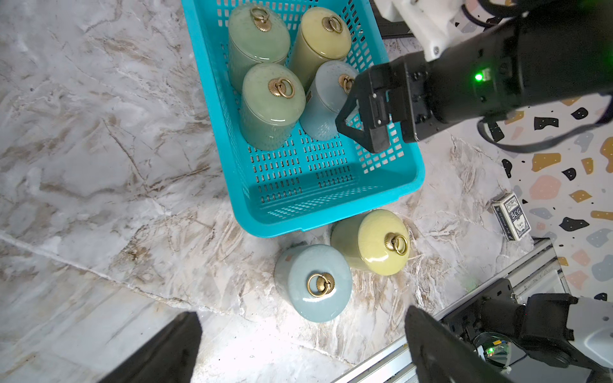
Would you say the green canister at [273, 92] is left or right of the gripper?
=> Left.
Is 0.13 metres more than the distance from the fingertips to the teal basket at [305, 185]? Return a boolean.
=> False
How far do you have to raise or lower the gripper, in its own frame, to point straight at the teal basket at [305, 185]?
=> 0.052 metres down.
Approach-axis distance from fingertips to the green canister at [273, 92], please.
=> 0.217 metres.
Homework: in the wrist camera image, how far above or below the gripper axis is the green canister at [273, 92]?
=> 0.078 metres up.
